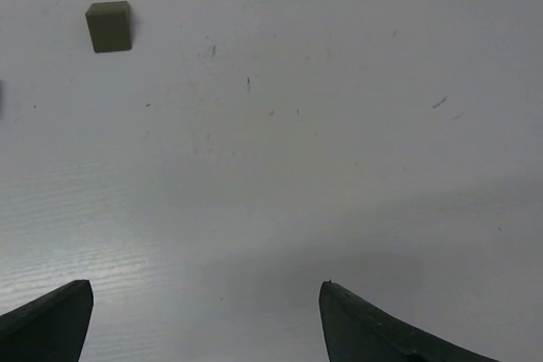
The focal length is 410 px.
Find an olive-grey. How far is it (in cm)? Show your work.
Location: (108, 27)
Endpoints: (88, 28), (130, 25)
Span in pixels = √((130 − 88)² + (28 − 25)²) = 42 px
Physical span ≈ 3.1 cm
Distance from the camera = focal length × physical span ÷ span in pixels = 410 × 3.1 ÷ 42 = 30.3 cm
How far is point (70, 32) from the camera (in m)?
0.311
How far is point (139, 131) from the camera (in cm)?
30.9
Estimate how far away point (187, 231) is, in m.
0.306
